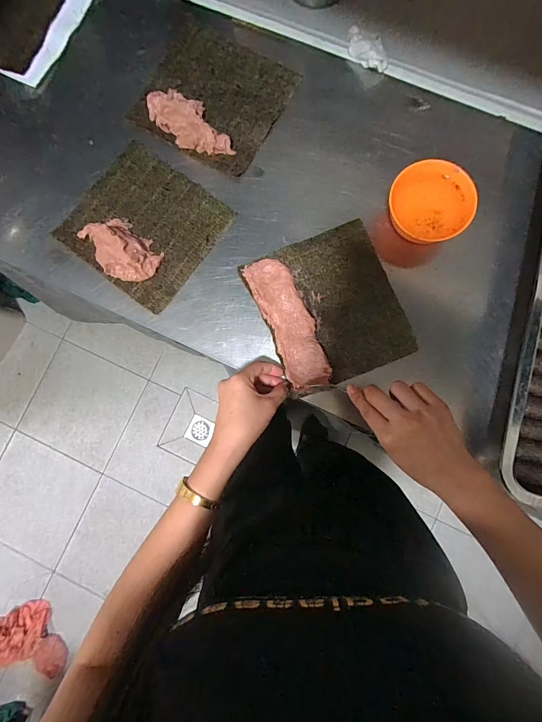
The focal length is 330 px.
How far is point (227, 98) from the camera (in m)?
0.457
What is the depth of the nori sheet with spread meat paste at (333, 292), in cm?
44.4
